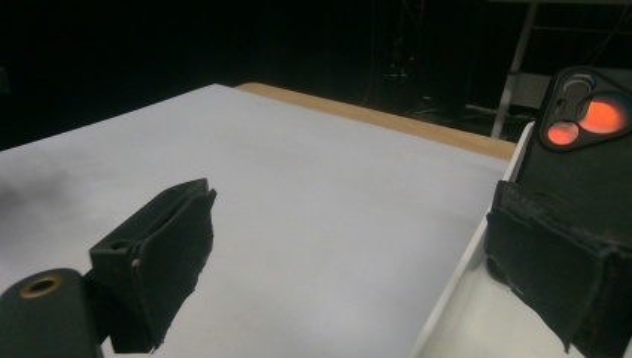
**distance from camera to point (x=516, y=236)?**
80 millimetres.

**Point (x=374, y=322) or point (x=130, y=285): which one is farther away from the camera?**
Point (x=374, y=322).

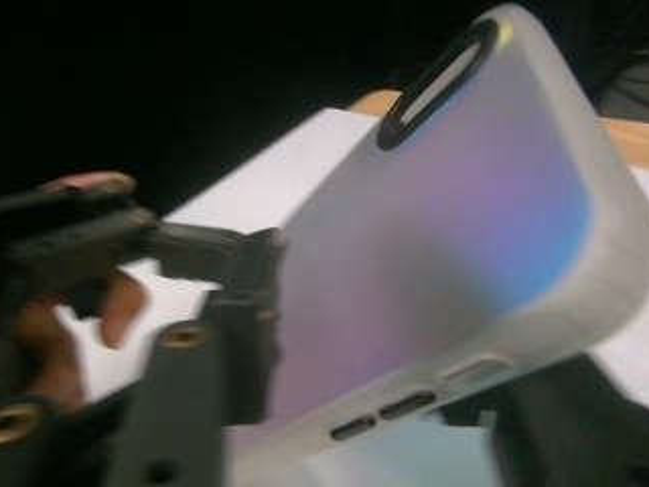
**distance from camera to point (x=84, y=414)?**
64 millimetres.

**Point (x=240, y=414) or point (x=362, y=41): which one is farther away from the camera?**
Point (x=362, y=41).

